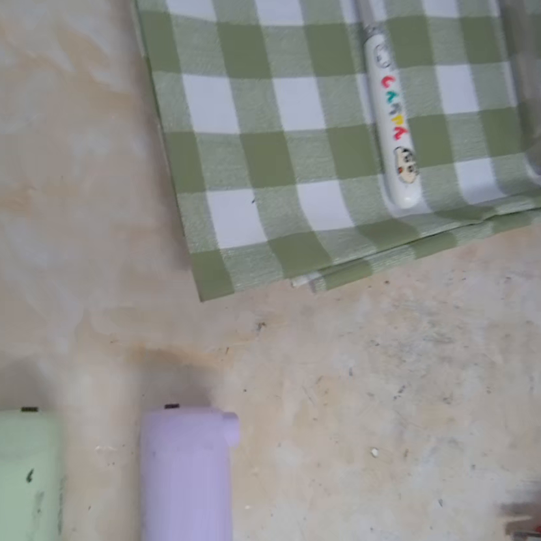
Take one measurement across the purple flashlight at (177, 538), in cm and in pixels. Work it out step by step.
True span ≈ 3.4 cm
Edges: (142, 537), (231, 540)
Apparent span = √((231 − 142)² + (540 − 537)²) = 89 px
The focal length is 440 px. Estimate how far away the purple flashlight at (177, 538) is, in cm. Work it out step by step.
Distance from the camera = focal length × true span ÷ apparent span = 440 × 3.4 ÷ 89 = 16.8 cm
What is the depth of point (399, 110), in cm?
21.4
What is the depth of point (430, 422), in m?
0.224
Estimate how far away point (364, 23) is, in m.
0.215
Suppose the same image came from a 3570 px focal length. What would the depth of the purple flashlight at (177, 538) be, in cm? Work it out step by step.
Distance from the camera = focal length × true span ÷ apparent span = 3570 × 3.4 ÷ 89 = 136.4 cm
